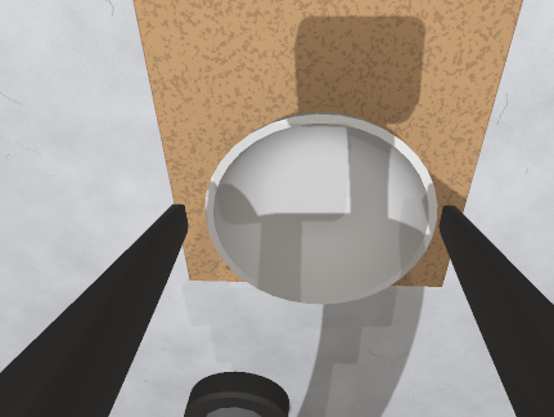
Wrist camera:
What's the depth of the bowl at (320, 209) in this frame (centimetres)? 15.7 centimetres
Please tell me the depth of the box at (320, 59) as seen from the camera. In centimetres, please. 12.6 centimetres
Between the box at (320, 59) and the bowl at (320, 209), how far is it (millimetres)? 63 millimetres
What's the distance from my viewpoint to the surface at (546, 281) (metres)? 0.236 metres
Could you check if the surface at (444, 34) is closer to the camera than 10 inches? Yep
